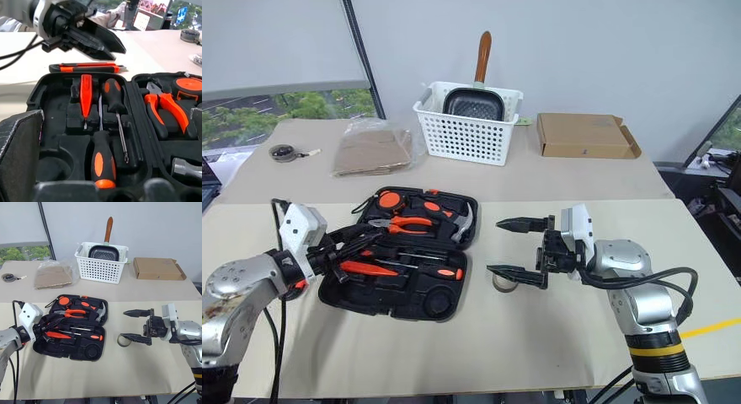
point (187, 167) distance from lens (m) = 0.243
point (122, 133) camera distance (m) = 0.287
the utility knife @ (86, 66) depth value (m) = 0.461
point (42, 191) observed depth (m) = 0.048
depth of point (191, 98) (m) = 0.367
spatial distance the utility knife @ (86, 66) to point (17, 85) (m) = 0.132
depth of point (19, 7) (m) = 0.317
